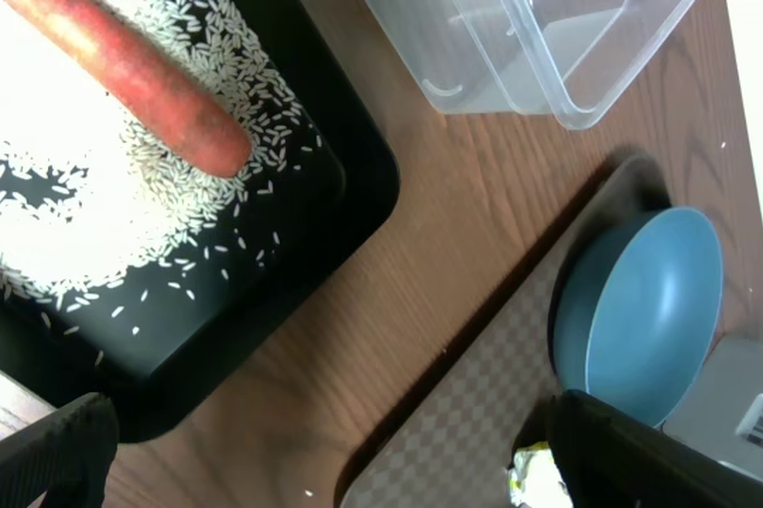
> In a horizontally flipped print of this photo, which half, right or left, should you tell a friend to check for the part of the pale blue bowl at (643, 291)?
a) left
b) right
a
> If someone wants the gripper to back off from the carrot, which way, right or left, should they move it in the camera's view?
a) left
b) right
b
